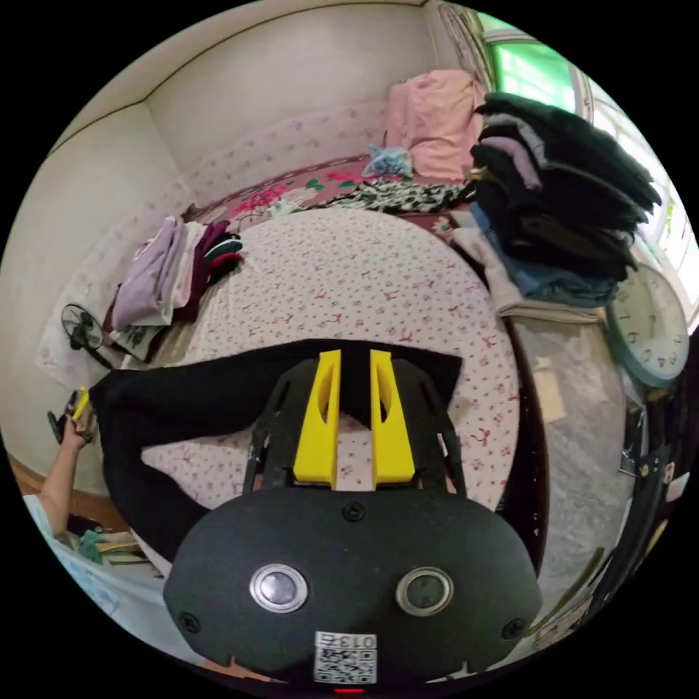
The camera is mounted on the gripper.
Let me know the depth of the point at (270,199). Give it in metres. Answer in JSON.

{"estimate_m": 1.304}

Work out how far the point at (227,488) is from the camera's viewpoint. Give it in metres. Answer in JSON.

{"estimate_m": 0.312}

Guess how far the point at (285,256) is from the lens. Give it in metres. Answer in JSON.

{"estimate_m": 0.617}

